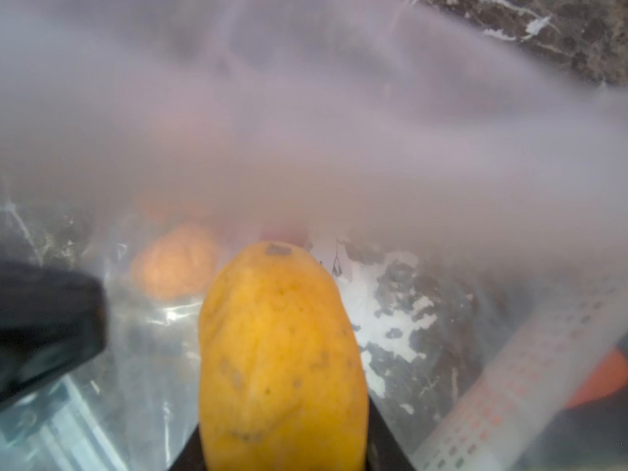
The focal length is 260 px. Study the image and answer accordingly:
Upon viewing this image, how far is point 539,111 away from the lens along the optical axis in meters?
0.255

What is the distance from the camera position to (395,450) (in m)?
0.062

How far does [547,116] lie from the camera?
25.4cm

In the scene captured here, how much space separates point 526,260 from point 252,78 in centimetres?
30.0

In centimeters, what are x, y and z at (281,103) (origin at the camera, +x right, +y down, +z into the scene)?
(-3.4, -12.6, 26.7)

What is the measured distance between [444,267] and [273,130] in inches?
7.86

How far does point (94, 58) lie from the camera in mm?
282

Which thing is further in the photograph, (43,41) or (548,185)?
(43,41)

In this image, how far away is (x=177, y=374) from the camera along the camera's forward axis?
245 mm

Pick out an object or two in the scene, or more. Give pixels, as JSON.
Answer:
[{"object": "yellow-orange potato", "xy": [281, 350]}]

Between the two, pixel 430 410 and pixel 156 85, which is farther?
pixel 156 85

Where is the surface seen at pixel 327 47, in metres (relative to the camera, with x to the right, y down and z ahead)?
(0.012, -0.178, 0.270)

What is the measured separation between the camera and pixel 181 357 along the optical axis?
0.809 ft

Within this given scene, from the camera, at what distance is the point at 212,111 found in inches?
10.59

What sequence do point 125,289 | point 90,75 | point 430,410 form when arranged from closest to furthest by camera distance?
point 430,410
point 125,289
point 90,75

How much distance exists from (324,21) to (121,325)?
35.7cm

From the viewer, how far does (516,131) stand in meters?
0.254

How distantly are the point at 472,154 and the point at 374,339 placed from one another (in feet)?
0.587
